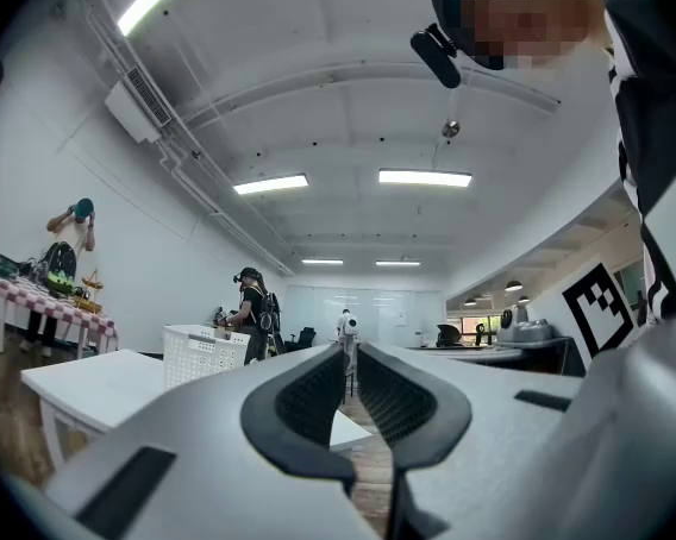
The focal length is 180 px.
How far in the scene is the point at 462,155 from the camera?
7.188 feet

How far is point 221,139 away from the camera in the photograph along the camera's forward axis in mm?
2322

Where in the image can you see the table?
(91,385)

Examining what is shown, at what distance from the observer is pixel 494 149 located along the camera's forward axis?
1.890m

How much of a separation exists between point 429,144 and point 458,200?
165.0 cm

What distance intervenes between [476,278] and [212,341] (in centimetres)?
479.9

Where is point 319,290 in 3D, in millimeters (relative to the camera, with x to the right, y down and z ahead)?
(-620, 699, 6003)

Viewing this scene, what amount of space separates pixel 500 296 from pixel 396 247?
5137 mm

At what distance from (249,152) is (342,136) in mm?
1667

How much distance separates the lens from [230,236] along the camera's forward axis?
3928 mm

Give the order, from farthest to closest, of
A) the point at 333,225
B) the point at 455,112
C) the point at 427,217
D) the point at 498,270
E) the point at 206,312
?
the point at 333,225, the point at 427,217, the point at 206,312, the point at 498,270, the point at 455,112

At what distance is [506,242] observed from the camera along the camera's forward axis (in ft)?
8.464

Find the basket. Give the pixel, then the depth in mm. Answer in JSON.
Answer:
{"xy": [198, 352], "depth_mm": 437}

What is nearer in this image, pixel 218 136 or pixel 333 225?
pixel 218 136

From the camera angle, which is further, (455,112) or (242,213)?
(242,213)

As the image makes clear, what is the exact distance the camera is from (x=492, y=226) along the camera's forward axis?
3.011 m

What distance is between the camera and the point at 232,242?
13.234 feet

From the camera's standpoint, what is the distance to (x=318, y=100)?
1.763 m

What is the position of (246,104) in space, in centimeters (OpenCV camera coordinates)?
(-121.1, -208.3, 163.8)
